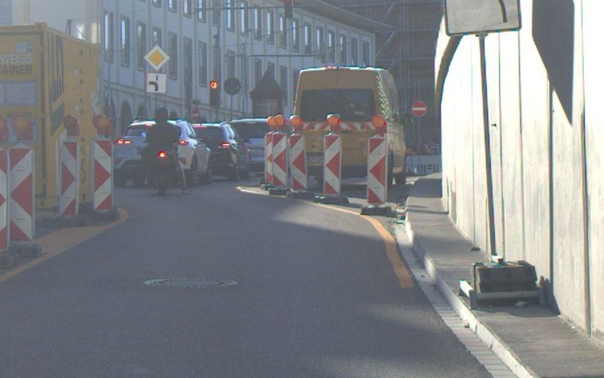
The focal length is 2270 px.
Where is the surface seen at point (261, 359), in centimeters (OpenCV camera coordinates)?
(-26, 107, 1450)

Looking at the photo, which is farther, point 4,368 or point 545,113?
point 545,113

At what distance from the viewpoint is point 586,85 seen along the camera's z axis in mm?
15485

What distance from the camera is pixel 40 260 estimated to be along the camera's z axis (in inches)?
961

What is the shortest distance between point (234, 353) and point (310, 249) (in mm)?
11341

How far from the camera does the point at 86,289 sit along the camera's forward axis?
19.9 metres

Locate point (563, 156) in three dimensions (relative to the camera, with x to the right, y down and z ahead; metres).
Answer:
(1.95, -0.24, 17.11)

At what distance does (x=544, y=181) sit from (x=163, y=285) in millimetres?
3776

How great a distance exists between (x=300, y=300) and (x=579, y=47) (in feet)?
13.7

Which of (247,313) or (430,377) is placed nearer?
(430,377)

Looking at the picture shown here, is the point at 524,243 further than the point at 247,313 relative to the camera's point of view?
Yes

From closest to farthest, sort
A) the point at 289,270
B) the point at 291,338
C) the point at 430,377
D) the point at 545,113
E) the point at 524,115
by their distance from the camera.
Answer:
the point at 430,377, the point at 291,338, the point at 545,113, the point at 524,115, the point at 289,270

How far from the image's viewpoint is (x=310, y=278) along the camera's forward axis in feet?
70.0

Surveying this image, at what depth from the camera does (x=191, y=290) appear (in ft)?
65.9

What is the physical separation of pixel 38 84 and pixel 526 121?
43.1ft

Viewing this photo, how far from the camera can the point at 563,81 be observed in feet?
57.0

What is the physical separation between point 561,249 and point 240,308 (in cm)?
269

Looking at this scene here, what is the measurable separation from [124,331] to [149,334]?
29cm

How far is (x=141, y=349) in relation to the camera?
15018mm

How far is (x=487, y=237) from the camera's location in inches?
1025

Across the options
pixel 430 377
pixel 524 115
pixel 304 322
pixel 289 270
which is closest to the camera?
pixel 430 377

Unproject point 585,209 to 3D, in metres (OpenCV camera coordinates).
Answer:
(1.94, 0.14, 15.74)

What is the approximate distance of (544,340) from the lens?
14777 millimetres
